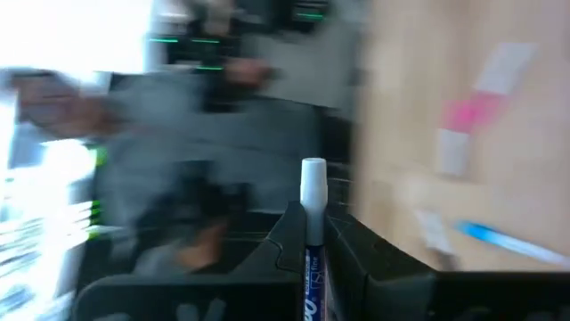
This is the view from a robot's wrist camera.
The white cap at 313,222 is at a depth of 9.6 centimeters.
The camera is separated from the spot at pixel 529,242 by 26.0 centimeters.
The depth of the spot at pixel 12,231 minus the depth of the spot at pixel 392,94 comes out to 125.0 centimeters.
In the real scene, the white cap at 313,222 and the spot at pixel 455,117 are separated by 33.0 centimeters, point to point.
